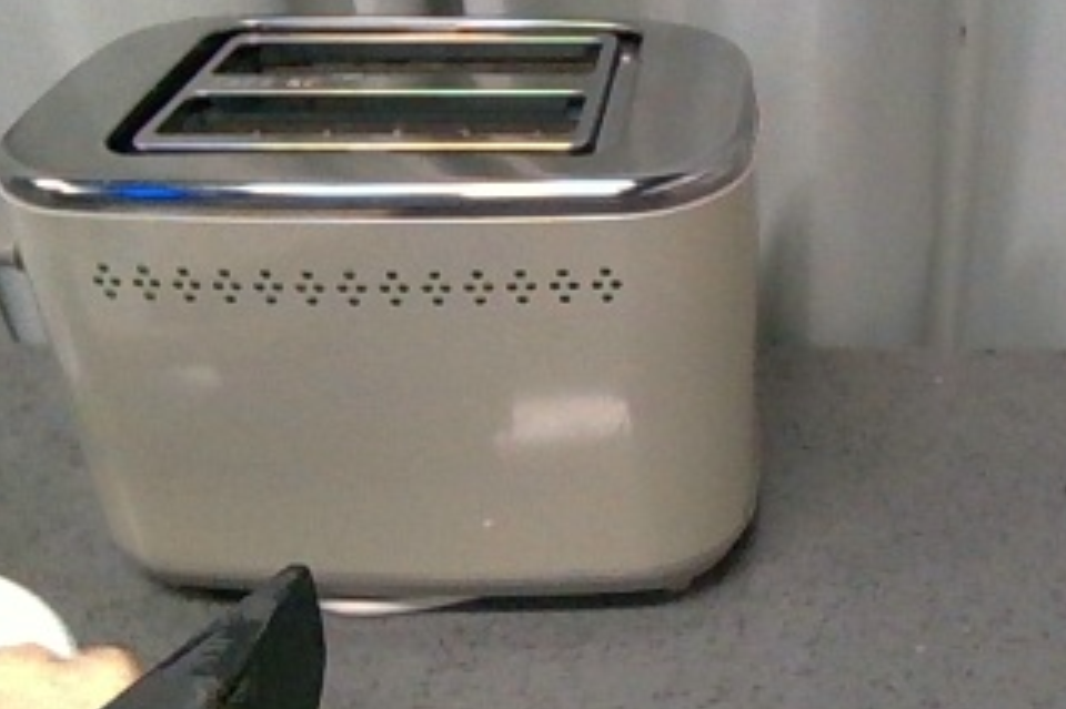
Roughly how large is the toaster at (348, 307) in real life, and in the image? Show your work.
Real size ≈ 23.8 cm
Edge pixels: (41, 307), (754, 307)
Size in the image = 754 − 41 = 713 px
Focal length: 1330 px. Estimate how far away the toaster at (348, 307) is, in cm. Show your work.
Depth = focal length × real size ÷ size in the image = 1330 × 23.8 ÷ 713 = 44.4 cm
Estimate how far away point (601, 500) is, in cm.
46.7
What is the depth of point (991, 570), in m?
0.52
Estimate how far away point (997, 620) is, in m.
0.50
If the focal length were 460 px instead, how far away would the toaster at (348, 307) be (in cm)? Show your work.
Depth = focal length × real size ÷ size in the image = 460 × 23.8 ÷ 713 = 15.4 cm
